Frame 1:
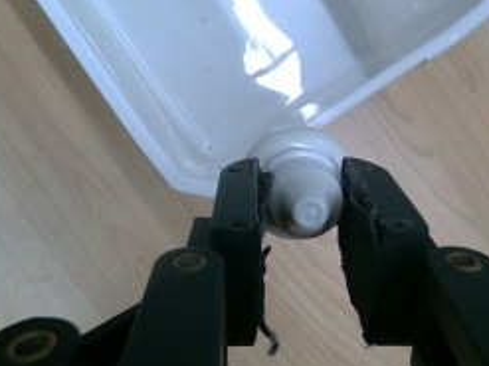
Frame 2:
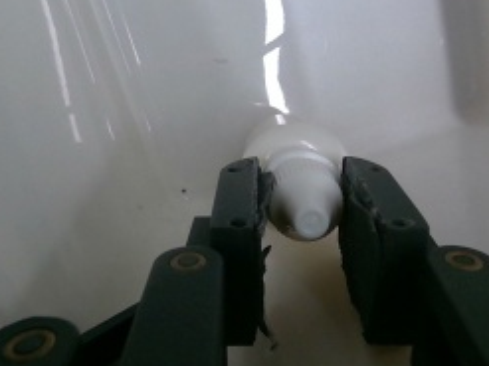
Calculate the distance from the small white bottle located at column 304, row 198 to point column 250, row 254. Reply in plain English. In the real scene, the small white bottle located at column 304, row 198 and point column 250, row 254 are separated by 0.022 m, point to point.
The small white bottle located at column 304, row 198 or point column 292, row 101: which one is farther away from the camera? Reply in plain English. Given the small white bottle located at column 304, row 198 and point column 292, row 101, the farther one from the lens is point column 292, row 101.
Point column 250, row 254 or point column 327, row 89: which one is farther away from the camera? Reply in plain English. When point column 250, row 254 and point column 327, row 89 are compared by camera distance, the farther is point column 327, row 89.
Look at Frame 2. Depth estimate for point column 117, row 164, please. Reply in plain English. Point column 117, row 164 sits 0.177 m from the camera.
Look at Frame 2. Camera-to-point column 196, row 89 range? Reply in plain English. From the look of it, point column 196, row 89 is 0.173 m from the camera.
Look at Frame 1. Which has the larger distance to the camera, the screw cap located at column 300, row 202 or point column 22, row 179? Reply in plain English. Of the screw cap located at column 300, row 202 and point column 22, row 179, the one farther from the camera is point column 22, row 179.
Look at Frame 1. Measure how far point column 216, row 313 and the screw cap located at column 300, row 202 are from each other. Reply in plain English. The straight-line distance between point column 216, row 313 and the screw cap located at column 300, row 202 is 0.039 m.
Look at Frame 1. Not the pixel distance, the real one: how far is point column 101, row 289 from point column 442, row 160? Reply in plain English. Straight-line distance, point column 101, row 289 to point column 442, row 160: 0.269 m.
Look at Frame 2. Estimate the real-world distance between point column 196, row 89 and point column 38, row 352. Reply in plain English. A string stretched from point column 196, row 89 to point column 38, row 352 would measure 0.130 m.
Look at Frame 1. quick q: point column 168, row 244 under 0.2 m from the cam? no
